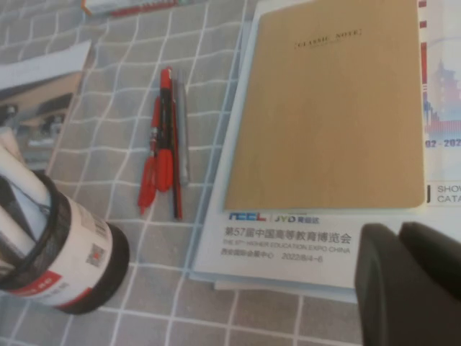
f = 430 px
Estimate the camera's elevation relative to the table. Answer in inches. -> 12 in
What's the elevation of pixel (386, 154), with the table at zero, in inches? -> 1 in
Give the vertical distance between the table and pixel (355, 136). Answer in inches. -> 1 in
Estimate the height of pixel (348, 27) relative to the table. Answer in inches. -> 1 in
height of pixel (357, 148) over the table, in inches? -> 1 in
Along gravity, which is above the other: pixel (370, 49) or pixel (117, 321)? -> pixel (370, 49)
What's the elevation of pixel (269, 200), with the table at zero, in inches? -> 1 in
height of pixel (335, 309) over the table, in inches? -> 0 in
